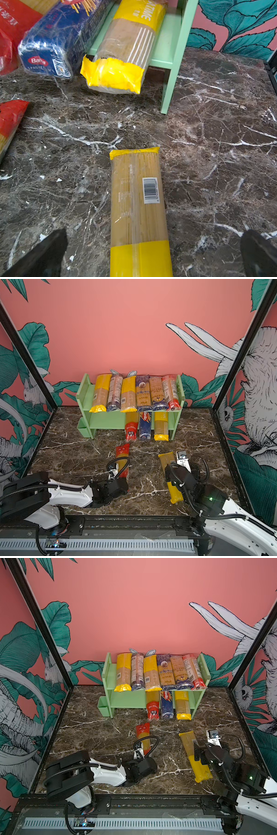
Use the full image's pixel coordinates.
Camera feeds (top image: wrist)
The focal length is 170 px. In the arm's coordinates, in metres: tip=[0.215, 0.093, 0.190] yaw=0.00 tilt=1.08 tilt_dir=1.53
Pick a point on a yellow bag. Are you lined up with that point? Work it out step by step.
Yellow bag: pixel (138, 193)
Where the gripper would land if it went straight down: (140, 256)
Error right in the image ~ -0.007 m
Error up in the image ~ 0.075 m
Image right, in the arm's axes = (cos(yaw), sin(yaw)) = (cos(0.00), sin(0.00)) = (1.000, 0.000)
Image up, in the arm's axes = (-sin(yaw), cos(yaw)) = (0.000, 1.000)
Move = error right * image right + error up * image up = -0.007 * (1.000, 0.000) + 0.075 * (0.000, 1.000) = (-0.007, 0.075) m
Goal = tip + move = (0.215, 0.093) + (-0.007, 0.075) = (0.208, 0.168) m
Length of the move = sqrt((-0.007)**2 + 0.075**2) = 0.075 m
Lined up (within 0.02 m)? 0.075 >= 0.02, so no
